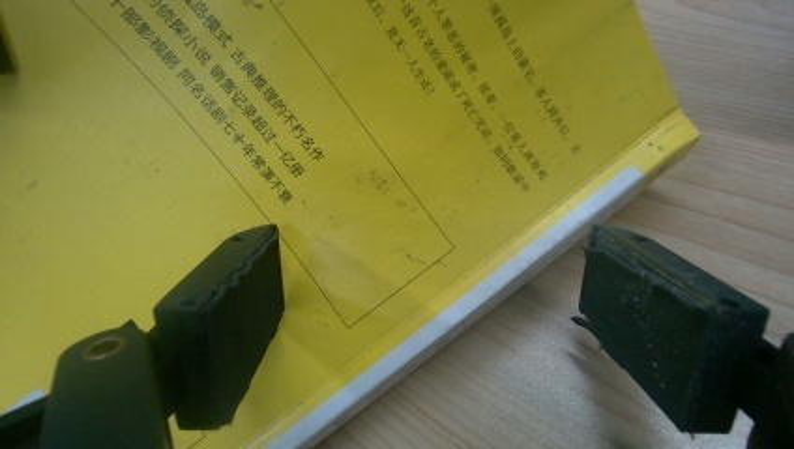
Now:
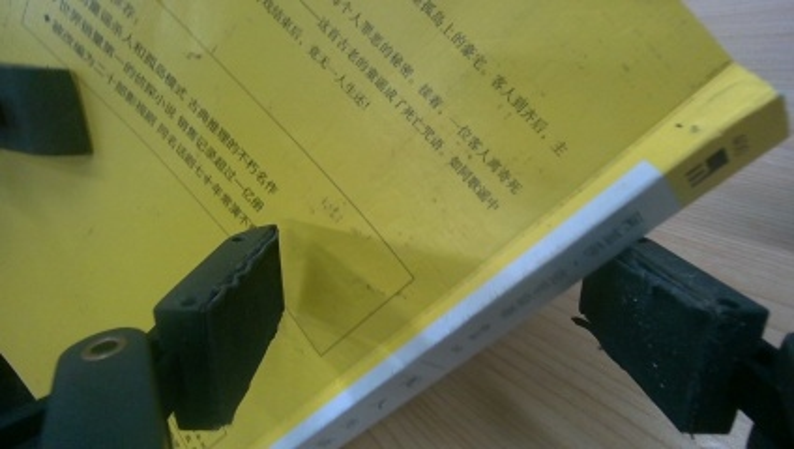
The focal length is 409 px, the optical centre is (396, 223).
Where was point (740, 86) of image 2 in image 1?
moved
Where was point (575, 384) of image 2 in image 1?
[521, 312]
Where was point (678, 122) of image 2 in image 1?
moved
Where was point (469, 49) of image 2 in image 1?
moved
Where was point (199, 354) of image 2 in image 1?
on the gripper
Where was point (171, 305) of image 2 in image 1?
on the gripper
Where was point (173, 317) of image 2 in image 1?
on the gripper
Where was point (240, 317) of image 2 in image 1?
on the gripper
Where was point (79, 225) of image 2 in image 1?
out of view
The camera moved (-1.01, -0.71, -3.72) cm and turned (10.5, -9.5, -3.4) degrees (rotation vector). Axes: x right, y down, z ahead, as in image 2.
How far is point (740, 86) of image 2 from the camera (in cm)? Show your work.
Match in image 1: it moved, so can't triangulate
Depth by eye ≈ 6.5 cm
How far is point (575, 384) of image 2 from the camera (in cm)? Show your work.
Match in image 1: (521, 312)
Lens distortion: small
Without the rotation = (521, 312) rotated by (-10.5, 9.5, 3.4) degrees = (602, 415)
Shift in y = 415 - 384 = 31 px
Pixels from centre = 415 - 223 = 192 px
Depth = (focal length × move down - pixels from centre × move ahead) / shift = (409 × (-0.71) - 192 × (-3.72)) / 31 = (-290.39 - (-714.24)) / 31 = 423.85 / 31 = 13.7 cm
